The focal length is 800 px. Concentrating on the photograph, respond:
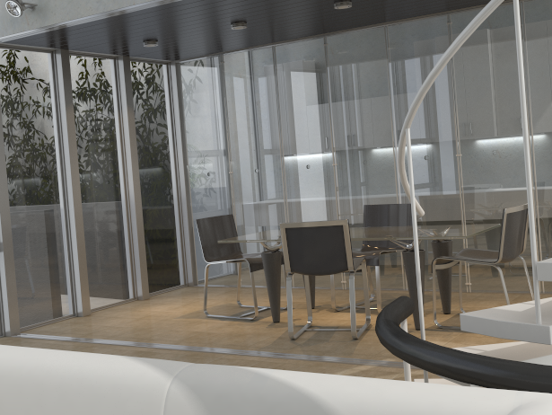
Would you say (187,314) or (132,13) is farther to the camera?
(187,314)

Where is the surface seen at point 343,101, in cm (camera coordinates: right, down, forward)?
(70, -110, 829)

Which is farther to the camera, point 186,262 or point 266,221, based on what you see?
point 186,262

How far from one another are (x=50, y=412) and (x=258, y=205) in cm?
617

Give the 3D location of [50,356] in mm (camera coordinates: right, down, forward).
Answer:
(-861, 568, 3024)

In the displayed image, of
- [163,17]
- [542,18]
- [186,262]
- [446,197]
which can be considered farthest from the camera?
[186,262]

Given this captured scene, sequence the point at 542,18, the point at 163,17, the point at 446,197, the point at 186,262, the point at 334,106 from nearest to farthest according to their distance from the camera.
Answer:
1. the point at 163,17
2. the point at 542,18
3. the point at 446,197
4. the point at 334,106
5. the point at 186,262

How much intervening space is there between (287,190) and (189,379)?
6.22 meters

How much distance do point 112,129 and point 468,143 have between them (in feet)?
12.3

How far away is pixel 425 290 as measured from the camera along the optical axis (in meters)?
8.02

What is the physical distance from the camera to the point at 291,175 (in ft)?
28.7

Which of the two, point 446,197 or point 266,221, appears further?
point 266,221

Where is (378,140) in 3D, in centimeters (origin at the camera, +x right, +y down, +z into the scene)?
(104, -68, 816)

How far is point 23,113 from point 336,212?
3325 mm

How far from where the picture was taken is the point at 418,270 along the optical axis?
3.14m

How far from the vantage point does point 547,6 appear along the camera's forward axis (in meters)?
7.19

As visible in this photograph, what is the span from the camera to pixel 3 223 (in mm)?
7169

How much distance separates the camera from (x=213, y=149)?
9.22 metres

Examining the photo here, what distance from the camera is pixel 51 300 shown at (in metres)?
7.78

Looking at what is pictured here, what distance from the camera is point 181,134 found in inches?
372

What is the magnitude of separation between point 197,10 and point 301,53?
220cm

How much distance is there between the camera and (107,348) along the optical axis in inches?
252

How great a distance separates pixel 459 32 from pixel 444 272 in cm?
237
